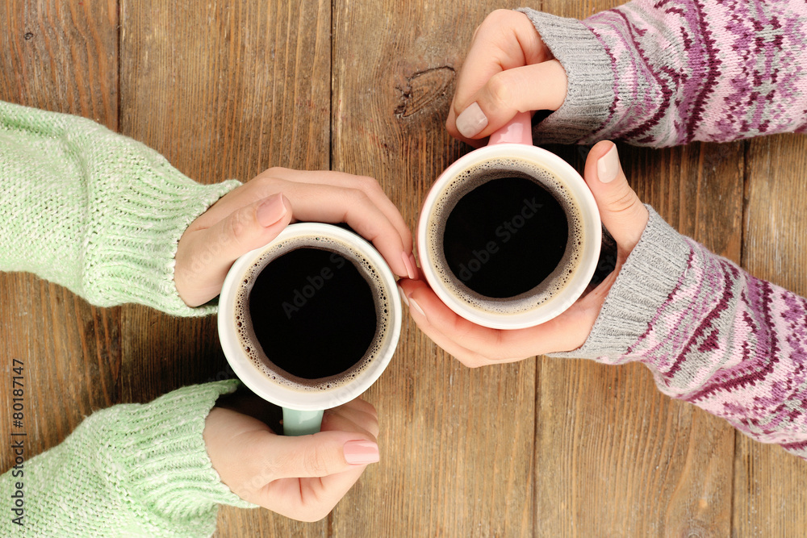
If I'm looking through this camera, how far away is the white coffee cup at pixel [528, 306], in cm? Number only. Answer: 33
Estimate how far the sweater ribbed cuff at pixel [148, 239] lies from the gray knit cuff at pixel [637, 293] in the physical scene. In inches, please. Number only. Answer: 10
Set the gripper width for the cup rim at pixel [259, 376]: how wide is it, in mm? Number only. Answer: 85
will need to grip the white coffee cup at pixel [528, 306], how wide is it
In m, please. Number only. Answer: 0.08
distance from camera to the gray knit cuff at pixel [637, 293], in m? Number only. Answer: 0.35
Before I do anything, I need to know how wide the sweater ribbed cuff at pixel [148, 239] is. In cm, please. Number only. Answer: 7
